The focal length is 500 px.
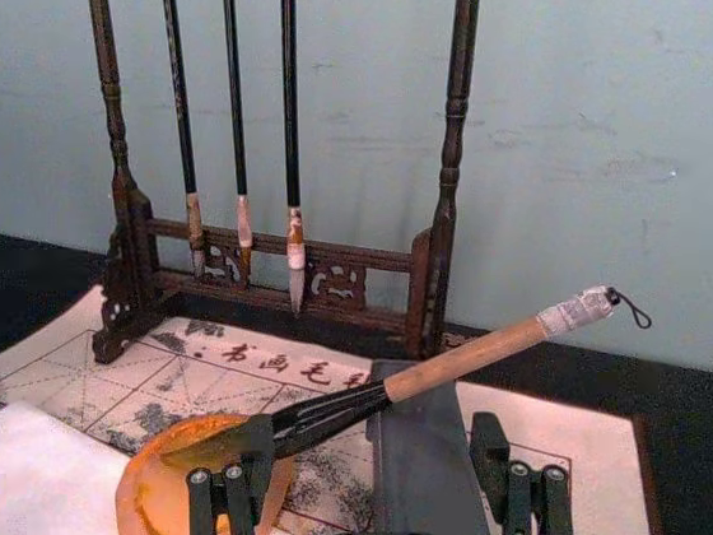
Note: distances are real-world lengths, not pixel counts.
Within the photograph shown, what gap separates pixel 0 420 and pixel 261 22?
36.6 centimetres

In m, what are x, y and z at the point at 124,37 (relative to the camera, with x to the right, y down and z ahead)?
(-0.230, -0.227, 0.490)

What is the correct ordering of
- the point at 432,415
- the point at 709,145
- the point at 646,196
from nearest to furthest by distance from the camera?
the point at 432,415, the point at 709,145, the point at 646,196

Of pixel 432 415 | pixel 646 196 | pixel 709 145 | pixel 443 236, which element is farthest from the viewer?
pixel 646 196

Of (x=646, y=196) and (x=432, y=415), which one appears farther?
(x=646, y=196)

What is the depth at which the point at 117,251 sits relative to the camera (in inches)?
15.45

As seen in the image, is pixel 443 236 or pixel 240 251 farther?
pixel 240 251

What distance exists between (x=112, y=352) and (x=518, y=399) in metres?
0.318

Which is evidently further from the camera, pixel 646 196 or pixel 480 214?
pixel 480 214

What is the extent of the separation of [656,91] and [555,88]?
66 mm

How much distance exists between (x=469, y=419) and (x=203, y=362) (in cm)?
21.2

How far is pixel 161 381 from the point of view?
0.384 m

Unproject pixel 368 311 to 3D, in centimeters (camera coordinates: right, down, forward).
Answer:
(0.9, 3.2, 36.4)

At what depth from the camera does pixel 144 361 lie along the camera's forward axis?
1.329ft

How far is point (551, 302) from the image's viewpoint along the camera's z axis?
435 millimetres

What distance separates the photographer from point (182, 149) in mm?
347

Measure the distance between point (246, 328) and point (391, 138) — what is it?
211mm

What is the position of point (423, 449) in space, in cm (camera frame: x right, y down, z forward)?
(3.2, 8.7, 23.9)

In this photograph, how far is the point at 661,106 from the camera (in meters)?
0.352

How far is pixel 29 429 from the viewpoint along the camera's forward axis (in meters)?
0.319

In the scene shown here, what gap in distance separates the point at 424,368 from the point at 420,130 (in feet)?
0.782

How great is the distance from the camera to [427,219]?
17.63 inches

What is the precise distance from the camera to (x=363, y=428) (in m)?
0.336
